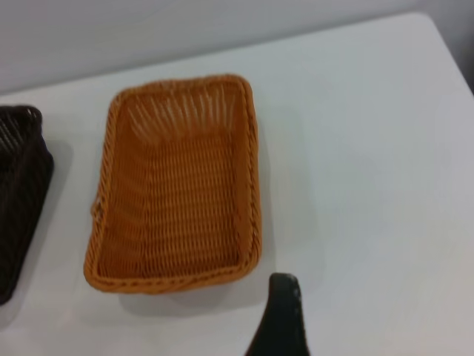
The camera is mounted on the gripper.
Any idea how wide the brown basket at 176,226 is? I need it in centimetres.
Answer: 19.6 cm
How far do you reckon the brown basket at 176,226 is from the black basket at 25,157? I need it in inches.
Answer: 8.6 in
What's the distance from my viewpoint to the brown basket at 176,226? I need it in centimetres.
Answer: 58.9 cm
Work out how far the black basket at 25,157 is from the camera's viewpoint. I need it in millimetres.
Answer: 595 mm
